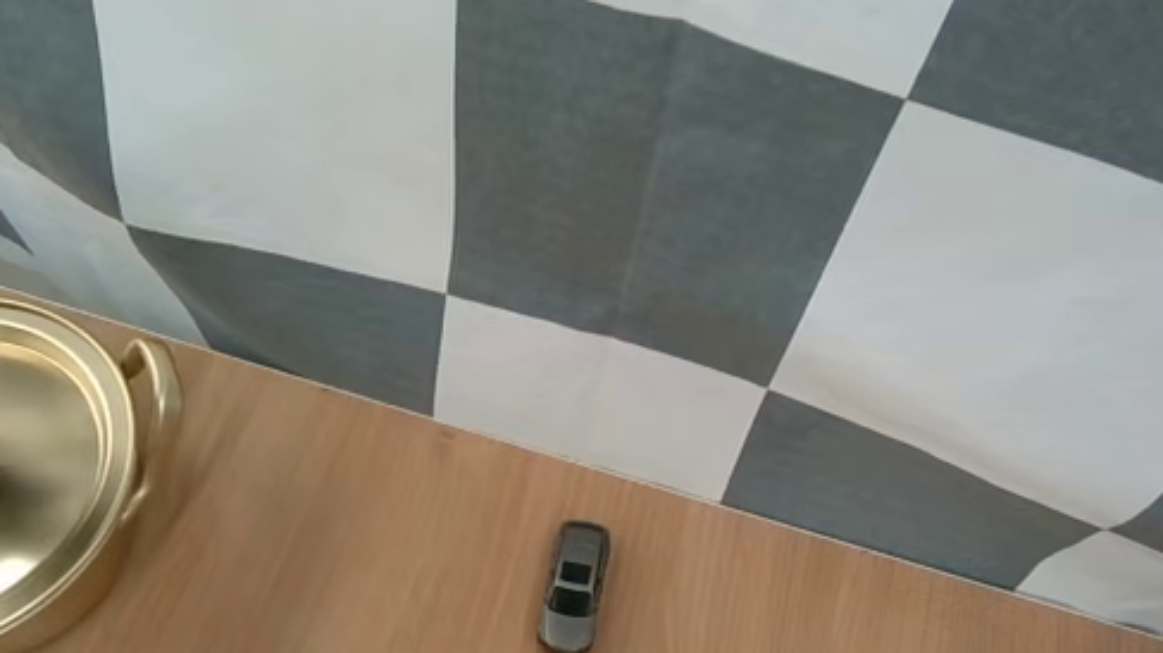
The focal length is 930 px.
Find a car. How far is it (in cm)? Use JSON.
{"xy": [573, 599], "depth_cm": 42.8}
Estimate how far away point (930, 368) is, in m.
0.369
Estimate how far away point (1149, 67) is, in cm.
25.4
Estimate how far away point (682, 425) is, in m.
0.454
